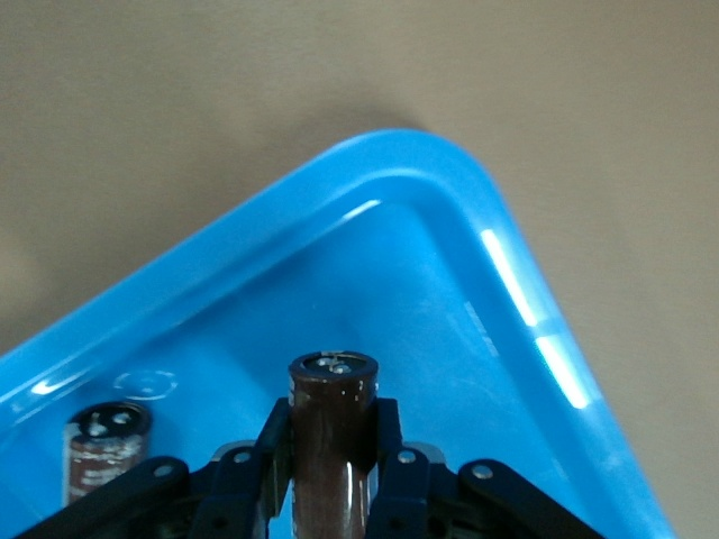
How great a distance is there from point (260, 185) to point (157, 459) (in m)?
0.10

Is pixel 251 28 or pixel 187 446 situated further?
pixel 187 446

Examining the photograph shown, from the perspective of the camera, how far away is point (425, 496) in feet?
0.32

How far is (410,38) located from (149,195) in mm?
110

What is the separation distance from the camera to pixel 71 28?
0.487ft

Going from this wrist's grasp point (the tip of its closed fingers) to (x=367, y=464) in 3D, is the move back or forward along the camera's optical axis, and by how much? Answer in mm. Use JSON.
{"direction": "back", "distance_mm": 29}

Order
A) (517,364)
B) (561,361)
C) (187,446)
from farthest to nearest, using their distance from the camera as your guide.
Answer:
(187,446), (517,364), (561,361)

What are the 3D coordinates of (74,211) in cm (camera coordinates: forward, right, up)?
(16.4, -11.0, 2.4)

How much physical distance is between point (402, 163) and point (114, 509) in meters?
0.11

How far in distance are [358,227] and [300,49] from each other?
0.213ft

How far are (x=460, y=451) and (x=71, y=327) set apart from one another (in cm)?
15.9

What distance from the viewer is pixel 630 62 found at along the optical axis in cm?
15.1

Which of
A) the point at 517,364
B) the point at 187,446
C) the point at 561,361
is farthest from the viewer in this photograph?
the point at 187,446

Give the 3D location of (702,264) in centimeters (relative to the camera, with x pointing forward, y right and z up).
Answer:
(17.0, 13.4, 0.4)

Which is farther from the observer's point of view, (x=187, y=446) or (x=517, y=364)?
(x=187, y=446)

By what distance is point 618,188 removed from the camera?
16.2cm

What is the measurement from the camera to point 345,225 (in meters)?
0.16

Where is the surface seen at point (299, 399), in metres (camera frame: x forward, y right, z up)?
(0.133, -0.019, -0.038)

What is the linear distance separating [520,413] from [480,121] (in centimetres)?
12.1

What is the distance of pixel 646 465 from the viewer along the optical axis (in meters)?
0.19

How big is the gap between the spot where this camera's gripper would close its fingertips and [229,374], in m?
0.05

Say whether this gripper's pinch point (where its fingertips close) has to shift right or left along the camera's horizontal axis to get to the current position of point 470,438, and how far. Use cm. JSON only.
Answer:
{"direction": "right", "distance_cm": 5.7}

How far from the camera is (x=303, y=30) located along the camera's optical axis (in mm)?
149

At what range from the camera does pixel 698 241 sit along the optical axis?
0.17 metres

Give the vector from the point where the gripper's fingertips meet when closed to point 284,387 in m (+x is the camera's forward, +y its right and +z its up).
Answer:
(0.017, -0.022, 0.015)

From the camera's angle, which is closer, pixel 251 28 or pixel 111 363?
pixel 251 28

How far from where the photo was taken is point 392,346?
6.97 inches
